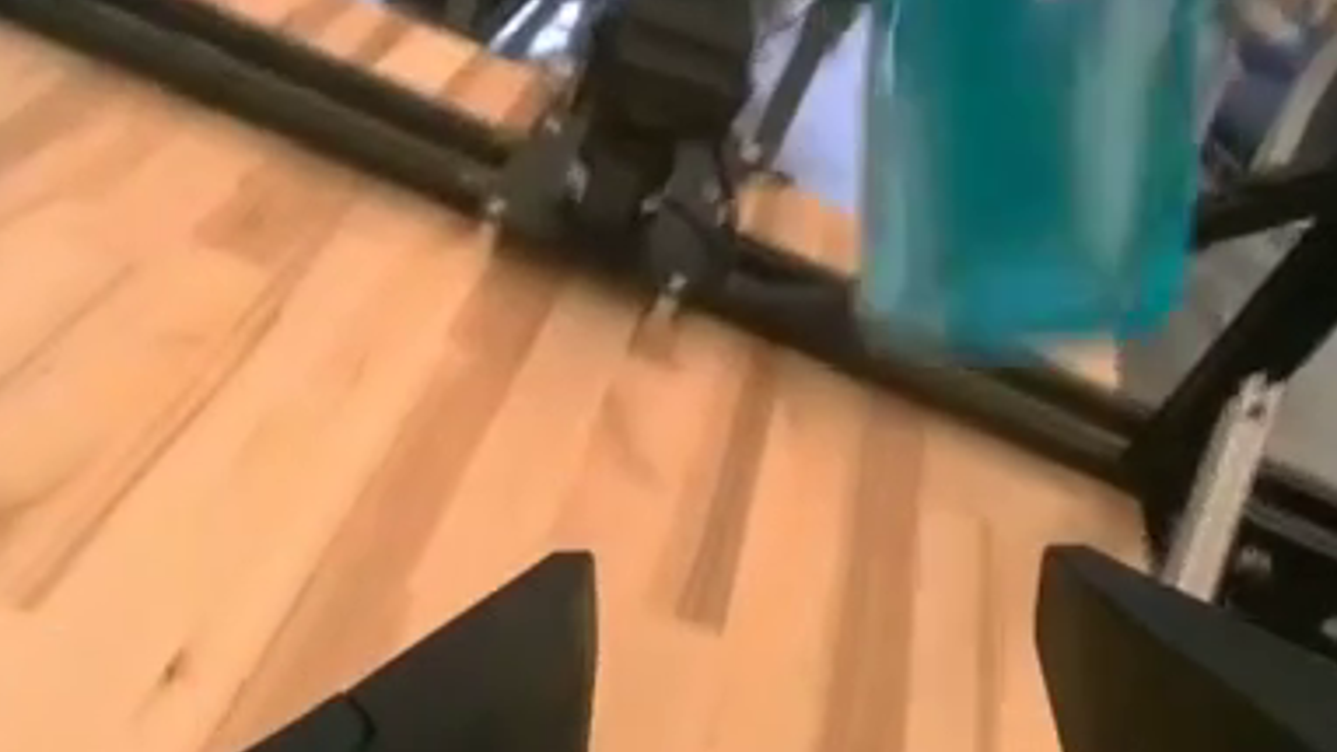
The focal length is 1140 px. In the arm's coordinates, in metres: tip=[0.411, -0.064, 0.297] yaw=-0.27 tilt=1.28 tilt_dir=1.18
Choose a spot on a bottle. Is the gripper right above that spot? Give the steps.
Bottle: pixel (1034, 47)
Spot straight below the gripper: below the picture
Error right in the picture ≈ 0.002 m
Error up in the picture ≈ 0.029 m
Picture right, in the arm's axes = (cos(yaw), sin(yaw)) = (cos(-0.27), sin(-0.27)) = (0.964, -0.267)
Picture up, in the arm's axes = (-sin(yaw), cos(yaw)) = (0.267, 0.964)
Move = error right · picture right + error up · picture up = 0.002 · (0.964, -0.267) + 0.029 · (0.267, 0.964) = (0.010, 0.027) m
Goal = tip + move = (0.411, -0.064) + (0.010, 0.027) = (0.421, -0.037) m
Distance to move = √(0.010² + 0.027²) = 0.029 m
Lined up (within 0.02 m)? 0.029 ≥ 0.02, so no
